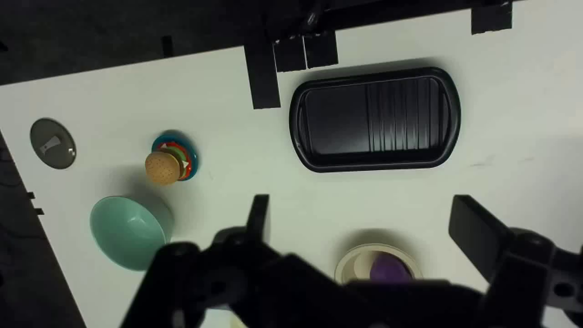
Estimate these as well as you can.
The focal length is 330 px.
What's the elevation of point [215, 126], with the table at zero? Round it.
0cm.
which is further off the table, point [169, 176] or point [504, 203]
Point [169, 176].
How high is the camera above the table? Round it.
55cm.
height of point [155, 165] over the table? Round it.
7cm.
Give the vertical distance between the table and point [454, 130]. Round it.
2cm.
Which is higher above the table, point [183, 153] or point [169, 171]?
Point [169, 171].
